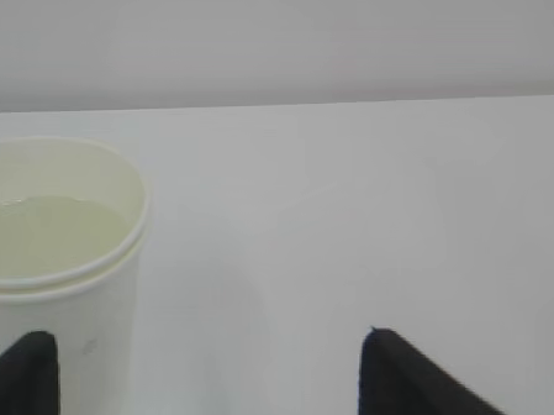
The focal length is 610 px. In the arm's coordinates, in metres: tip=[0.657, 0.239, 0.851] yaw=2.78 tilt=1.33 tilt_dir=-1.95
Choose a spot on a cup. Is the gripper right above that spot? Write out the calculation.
Cup: at (27, 298)
Spot straight below the gripper: below the image
Offset right in the image ≈ -0.046 m
Offset up in the image ≈ 0.035 m
Image right, in the arm's axes = (cos(yaw), sin(yaw)) = (cos(2.78), sin(2.78)) = (-0.935, 0.354)
Image up, in the arm's axes = (-sin(yaw), cos(yaw)) = (-0.354, -0.935)
Move = offset right × image right + offset up × image up = -0.046 × (-0.935, 0.354) + 0.035 × (-0.354, -0.935) = (0.031, -0.049) m
Goal = tip + move = (0.657, 0.239) + (0.031, -0.049) = (0.688, 0.190) m
Distance to move = √(0.031² + (-0.049)²) = 0.058 m
Lined up (within 0.02 m)? 0.058 ≥ 0.02, so no
